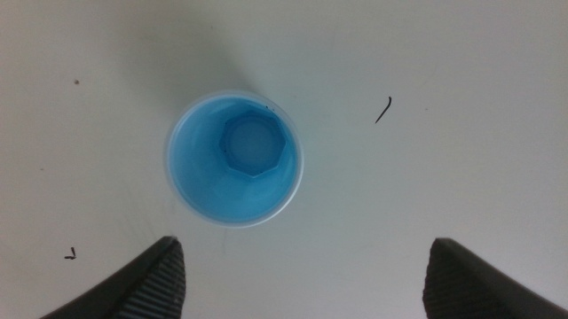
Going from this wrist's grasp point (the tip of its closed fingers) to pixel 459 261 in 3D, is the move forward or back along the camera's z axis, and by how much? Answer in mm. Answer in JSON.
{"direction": "back", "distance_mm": 20}

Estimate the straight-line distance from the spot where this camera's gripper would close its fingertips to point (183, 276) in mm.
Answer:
36

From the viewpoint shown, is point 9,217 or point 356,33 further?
point 9,217

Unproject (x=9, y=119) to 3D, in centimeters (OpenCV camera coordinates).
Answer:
(-19.5, -2.8, 28.5)

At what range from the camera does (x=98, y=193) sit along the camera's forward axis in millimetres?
294

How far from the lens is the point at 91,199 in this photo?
295 millimetres

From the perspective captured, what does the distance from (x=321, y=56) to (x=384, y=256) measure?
151 mm

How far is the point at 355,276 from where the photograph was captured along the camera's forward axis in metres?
0.297

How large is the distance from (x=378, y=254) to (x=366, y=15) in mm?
169

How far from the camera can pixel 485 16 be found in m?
0.267

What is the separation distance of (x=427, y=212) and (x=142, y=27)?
23.7 centimetres

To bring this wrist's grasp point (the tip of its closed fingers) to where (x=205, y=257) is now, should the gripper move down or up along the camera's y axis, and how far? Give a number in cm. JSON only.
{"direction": "down", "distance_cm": 4.2}

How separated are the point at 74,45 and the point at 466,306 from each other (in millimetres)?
286

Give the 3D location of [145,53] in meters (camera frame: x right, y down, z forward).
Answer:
(-0.095, -0.072, 0.278)

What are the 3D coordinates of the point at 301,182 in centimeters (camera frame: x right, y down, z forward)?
(1.2, 1.7, 28.7)

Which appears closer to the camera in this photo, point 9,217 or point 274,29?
point 274,29

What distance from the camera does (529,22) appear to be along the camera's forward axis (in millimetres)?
266

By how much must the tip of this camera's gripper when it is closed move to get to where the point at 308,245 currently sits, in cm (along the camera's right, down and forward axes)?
(1.1, 3.2, 17.6)

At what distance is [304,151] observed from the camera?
28.4cm

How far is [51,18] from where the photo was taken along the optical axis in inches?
10.88

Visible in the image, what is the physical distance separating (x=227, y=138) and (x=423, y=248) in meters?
0.162

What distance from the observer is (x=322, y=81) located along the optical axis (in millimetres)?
277

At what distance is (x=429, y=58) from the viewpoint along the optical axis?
27.2 cm
